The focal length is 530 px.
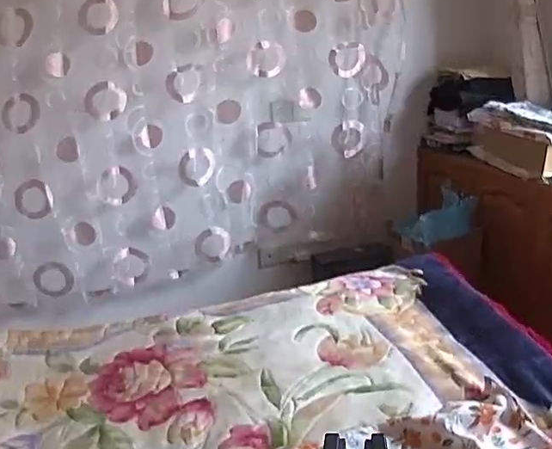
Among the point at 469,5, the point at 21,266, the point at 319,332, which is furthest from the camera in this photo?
the point at 469,5

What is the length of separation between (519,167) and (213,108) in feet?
3.733

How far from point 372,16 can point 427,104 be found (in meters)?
0.472

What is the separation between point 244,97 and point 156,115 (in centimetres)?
33.7

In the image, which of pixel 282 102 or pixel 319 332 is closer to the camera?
pixel 319 332

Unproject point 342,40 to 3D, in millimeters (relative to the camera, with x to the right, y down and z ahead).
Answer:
(244, -744, 2031)

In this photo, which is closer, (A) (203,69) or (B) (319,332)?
(B) (319,332)

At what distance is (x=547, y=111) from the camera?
1.799m

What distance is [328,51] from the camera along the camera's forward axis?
2.030m

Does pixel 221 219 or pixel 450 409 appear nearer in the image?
pixel 450 409

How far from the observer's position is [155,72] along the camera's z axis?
1.873m

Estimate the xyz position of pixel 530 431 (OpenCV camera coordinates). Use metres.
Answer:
(0.446, 0.356, 0.800)

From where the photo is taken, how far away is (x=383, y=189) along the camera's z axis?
225.5 centimetres

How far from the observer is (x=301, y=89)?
2.045m

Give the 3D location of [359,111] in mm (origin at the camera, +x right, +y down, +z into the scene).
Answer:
(331, -470, 2129)

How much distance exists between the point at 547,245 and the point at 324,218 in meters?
0.923

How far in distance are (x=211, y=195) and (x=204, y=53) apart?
1.810ft

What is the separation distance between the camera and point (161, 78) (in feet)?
6.190

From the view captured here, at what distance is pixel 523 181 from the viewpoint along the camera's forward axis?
1689 millimetres

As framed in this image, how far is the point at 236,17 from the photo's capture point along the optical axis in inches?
74.73

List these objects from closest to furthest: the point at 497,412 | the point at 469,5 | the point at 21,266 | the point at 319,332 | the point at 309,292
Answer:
the point at 497,412 → the point at 319,332 → the point at 309,292 → the point at 21,266 → the point at 469,5

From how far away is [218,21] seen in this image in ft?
6.188

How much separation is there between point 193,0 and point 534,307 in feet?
5.470
